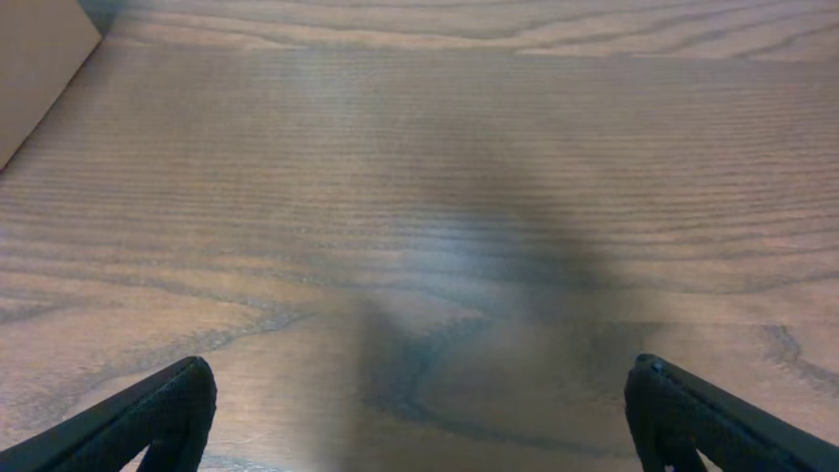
In the gripper's own frame, what is the left/right and up/down move toward the box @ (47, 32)? Answer in a sentence.
To face the box head-on, the hand should translate 21.6 centimetres left and 7.6 centimetres up.
How far into the scene is the box, counting from the camera? Answer in a sentence.
In this image, the depth of the box is roughly 24.6 centimetres.
